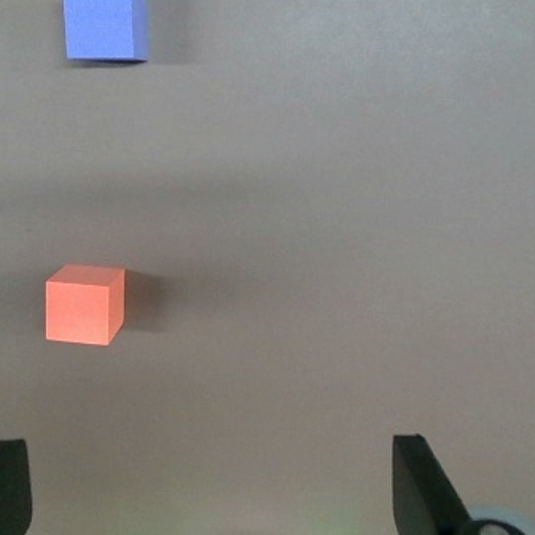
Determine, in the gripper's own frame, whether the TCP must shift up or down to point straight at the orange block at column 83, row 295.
down
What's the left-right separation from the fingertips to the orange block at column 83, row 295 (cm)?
15 cm left
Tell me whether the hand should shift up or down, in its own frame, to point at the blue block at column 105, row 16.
up
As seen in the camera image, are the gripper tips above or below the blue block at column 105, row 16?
below
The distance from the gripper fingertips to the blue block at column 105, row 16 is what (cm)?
44 cm
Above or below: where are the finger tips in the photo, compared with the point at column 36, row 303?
below
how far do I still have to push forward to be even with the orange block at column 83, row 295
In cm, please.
42 cm
